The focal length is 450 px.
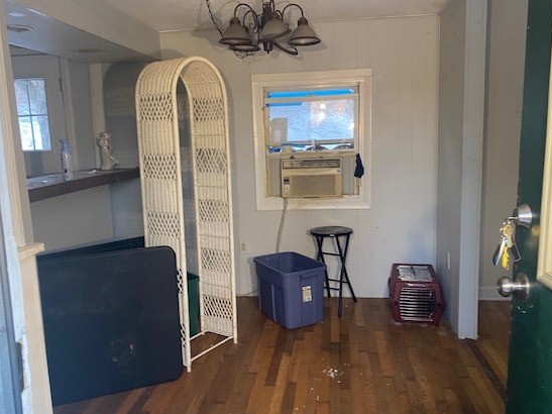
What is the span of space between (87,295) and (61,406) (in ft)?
2.04

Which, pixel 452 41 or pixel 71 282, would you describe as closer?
pixel 71 282

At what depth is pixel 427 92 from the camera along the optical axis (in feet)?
11.3

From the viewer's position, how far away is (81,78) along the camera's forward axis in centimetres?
352

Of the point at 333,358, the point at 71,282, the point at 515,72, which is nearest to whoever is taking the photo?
the point at 71,282

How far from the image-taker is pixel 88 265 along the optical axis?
235 cm

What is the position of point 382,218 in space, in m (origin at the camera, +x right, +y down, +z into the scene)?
(0.87, 0.09, 3.67)

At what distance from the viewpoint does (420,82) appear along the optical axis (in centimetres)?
345

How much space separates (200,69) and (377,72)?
4.65ft

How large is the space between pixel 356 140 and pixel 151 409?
2396 millimetres

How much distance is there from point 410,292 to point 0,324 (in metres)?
3.01

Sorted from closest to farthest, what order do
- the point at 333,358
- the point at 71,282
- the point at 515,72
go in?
the point at 71,282, the point at 333,358, the point at 515,72

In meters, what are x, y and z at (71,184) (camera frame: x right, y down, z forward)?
(-1.19, -0.13, 2.59)

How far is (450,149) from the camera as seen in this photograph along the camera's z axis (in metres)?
3.12

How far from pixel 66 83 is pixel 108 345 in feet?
6.74

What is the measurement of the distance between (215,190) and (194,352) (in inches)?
42.2

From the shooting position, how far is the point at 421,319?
129 inches

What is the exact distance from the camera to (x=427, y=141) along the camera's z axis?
3519 mm

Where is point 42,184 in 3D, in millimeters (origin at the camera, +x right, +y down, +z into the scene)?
(-1287, -126, 2472)

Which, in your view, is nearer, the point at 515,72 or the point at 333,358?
the point at 333,358

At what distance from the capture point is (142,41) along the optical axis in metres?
3.26

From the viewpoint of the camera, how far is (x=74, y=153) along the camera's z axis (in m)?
3.48

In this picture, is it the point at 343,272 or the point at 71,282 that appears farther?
the point at 343,272
